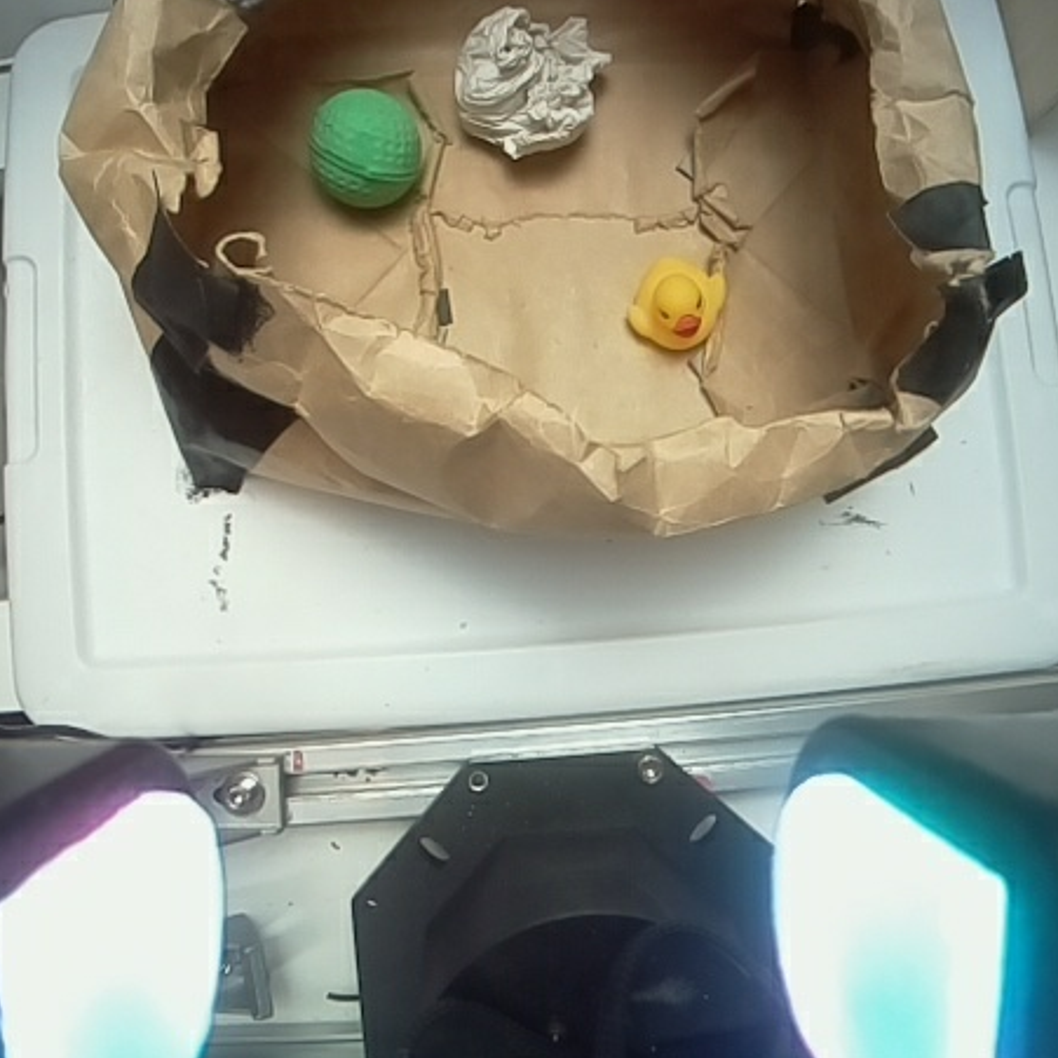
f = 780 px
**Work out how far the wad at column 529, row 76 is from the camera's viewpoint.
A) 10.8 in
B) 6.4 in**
A) 10.8 in

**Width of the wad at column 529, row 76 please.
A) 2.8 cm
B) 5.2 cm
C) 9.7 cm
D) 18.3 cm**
B) 5.2 cm

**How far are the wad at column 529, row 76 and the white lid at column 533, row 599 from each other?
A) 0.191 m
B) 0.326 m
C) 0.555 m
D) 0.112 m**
A) 0.191 m

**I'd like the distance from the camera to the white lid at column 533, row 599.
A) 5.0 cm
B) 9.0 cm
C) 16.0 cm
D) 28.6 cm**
D) 28.6 cm

